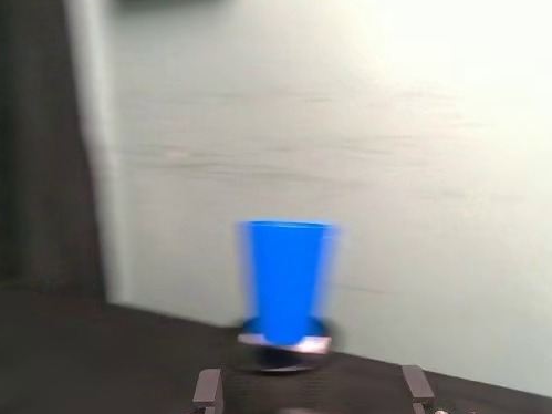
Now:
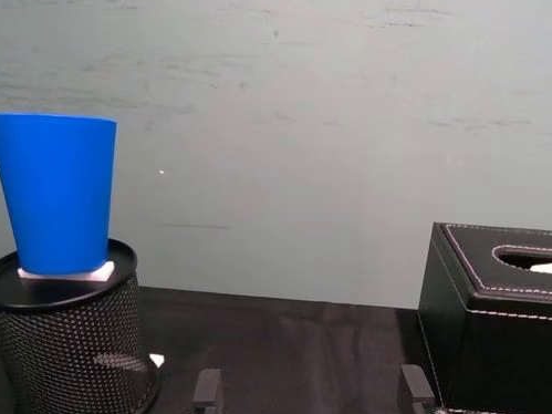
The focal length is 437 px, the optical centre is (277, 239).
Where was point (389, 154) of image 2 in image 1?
out of view
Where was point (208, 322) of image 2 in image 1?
[380, 391]
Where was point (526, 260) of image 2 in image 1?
out of view
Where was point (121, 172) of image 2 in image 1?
hidden
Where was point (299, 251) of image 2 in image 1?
[463, 323]
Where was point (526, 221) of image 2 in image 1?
out of view
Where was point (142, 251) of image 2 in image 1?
hidden
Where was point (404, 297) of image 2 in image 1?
out of view
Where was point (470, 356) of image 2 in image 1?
out of view
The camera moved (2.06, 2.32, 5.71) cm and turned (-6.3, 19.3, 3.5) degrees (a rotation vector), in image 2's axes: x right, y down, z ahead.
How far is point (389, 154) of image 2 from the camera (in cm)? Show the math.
Same point in image 1: out of view, so can't triangulate
Estimated depth ~ 65.4 cm
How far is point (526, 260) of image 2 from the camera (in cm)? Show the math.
Same point in image 1: out of view, so can't triangulate
Estimated depth ~ 31.9 cm
